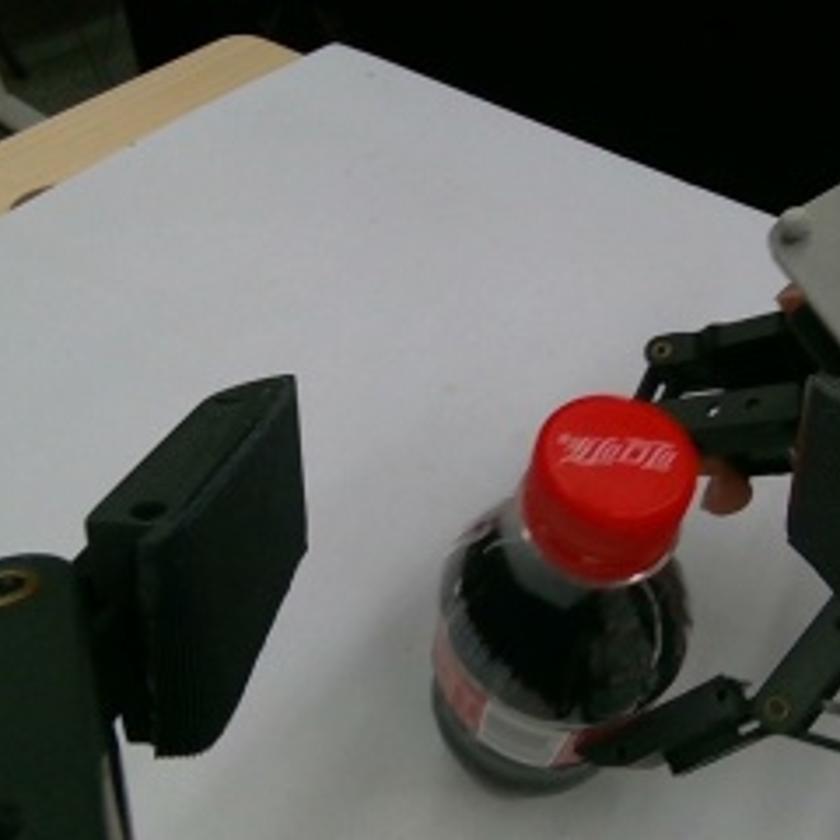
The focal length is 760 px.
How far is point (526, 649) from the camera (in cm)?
16.5
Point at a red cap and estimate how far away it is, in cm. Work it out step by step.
Position in the image: (614, 484)
Endpoints: (576, 583), (637, 400)
Span in the image = sqrt((637 - 576)^2 + (583 - 400)^2) = 193 px
Actual span: about 3.7 cm
Distance = focal length * actual span / span in the image = 760 * 3.7 / 193 = 14.6 cm
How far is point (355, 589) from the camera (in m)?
0.302
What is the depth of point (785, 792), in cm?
27.1
